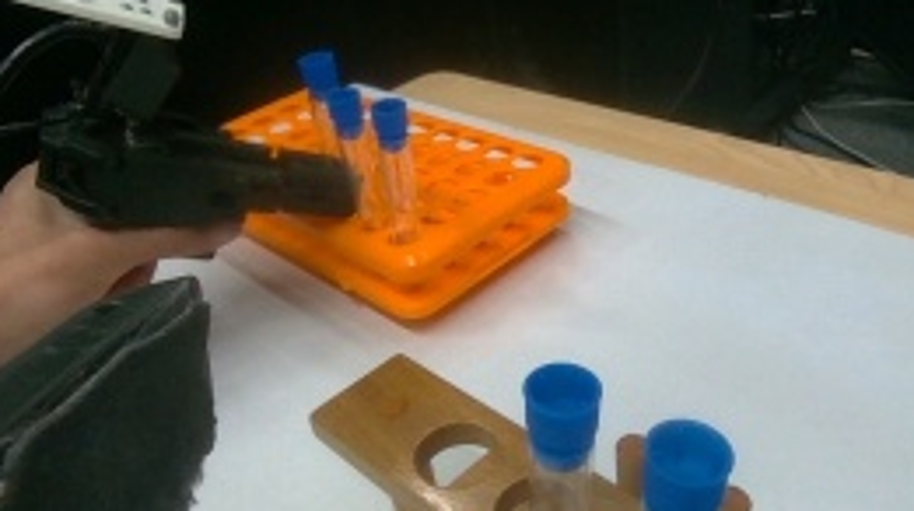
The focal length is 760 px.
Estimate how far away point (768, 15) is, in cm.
169.2
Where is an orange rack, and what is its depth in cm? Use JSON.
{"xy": [488, 180], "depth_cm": 40.8}
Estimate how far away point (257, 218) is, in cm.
45.7
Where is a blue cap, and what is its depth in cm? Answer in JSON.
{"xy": [562, 386], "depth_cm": 16.2}
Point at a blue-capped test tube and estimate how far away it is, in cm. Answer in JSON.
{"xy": [691, 453], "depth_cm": 14.2}
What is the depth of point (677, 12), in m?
1.537
